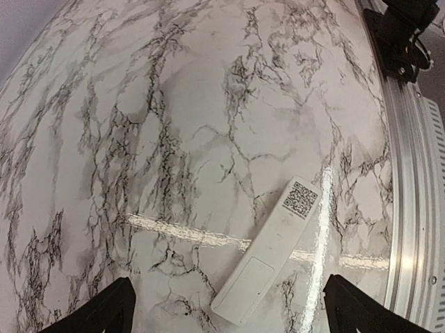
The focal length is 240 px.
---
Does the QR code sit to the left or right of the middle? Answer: Right
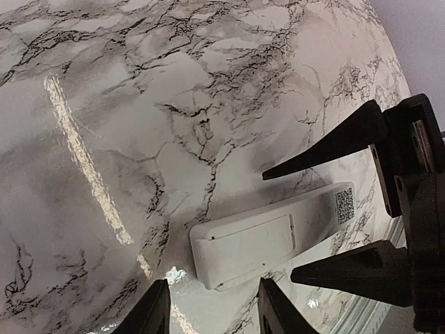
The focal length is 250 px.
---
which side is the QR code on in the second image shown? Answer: Right
